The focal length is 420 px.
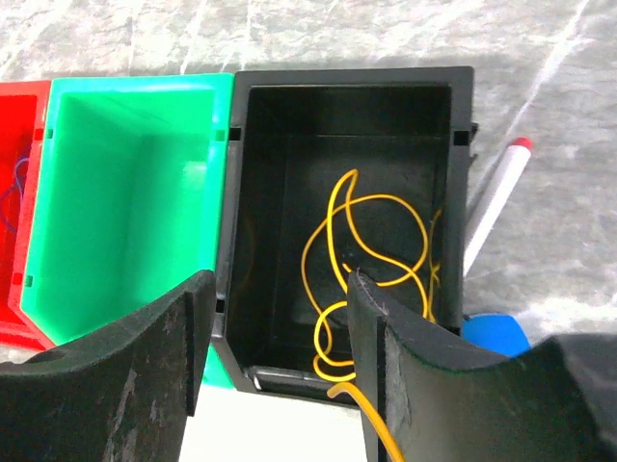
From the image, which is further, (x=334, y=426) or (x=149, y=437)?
(x=334, y=426)

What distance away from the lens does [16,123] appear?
1.005 feet

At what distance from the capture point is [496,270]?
10.16 inches

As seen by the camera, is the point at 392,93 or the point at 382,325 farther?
the point at 392,93

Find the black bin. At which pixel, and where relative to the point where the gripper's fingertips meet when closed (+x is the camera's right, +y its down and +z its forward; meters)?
(344, 125), offset (0.032, -0.083, 0.111)

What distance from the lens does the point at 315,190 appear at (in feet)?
0.930

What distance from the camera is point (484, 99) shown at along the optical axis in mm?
269

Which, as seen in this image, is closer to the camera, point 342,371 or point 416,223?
point 342,371

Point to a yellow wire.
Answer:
(361,243)

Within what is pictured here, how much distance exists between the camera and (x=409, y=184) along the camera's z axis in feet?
0.888

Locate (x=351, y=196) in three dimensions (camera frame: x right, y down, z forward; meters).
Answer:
(0.028, -0.023, 0.279)

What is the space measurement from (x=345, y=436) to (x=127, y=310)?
179mm

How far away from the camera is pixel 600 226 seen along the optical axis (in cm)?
24.8

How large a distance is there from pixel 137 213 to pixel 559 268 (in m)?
0.288

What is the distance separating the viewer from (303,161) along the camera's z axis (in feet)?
0.941

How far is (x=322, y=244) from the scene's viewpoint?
0.279 metres

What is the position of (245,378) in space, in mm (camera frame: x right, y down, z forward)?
(-36, 85, 238)

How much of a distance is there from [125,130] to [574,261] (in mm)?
306

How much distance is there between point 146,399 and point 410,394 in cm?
4.9
